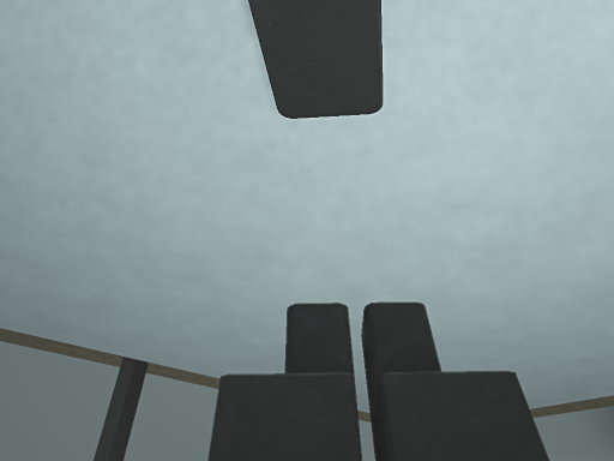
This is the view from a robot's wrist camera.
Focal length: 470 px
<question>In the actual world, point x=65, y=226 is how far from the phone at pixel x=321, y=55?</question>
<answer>0.371 metres</answer>
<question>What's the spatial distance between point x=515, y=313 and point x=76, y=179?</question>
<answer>0.551 metres</answer>
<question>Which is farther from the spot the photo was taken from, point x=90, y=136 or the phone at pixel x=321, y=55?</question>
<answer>point x=90, y=136</answer>
